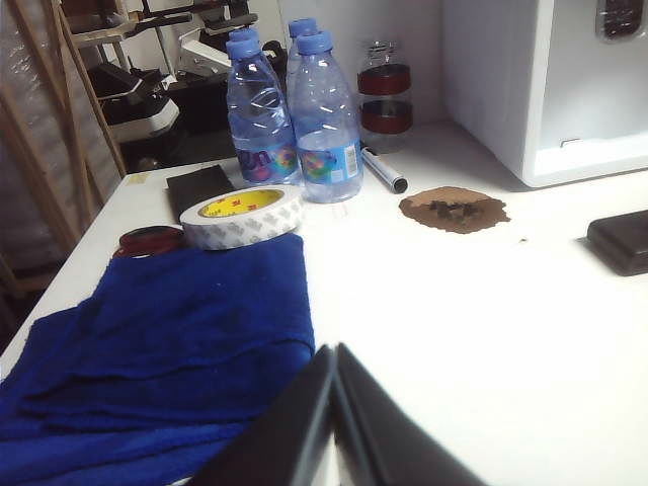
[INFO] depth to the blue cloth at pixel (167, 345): 30cm
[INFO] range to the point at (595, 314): 31cm
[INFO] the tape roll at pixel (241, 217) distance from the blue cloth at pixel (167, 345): 13cm
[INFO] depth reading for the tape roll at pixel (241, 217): 40cm
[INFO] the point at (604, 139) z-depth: 48cm
